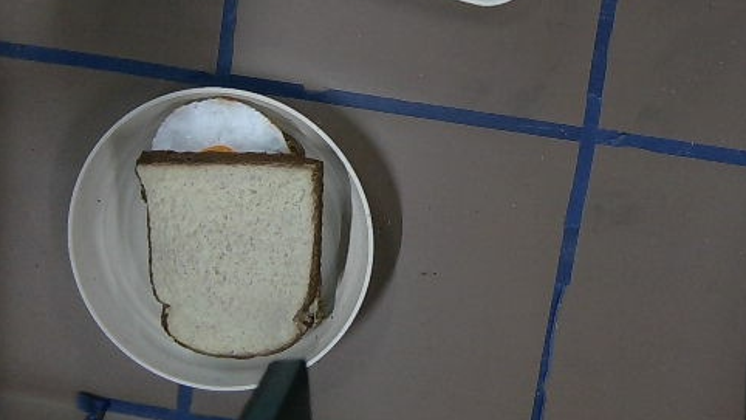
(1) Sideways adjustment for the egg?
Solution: 168 millimeters left, more or less.
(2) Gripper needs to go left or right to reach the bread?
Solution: The answer is left.
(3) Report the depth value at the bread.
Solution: That's 448 millimeters.
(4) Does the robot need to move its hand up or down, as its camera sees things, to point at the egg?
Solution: Up in the wrist-cam view.
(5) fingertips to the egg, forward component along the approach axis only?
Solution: Around 305 millimeters forward.
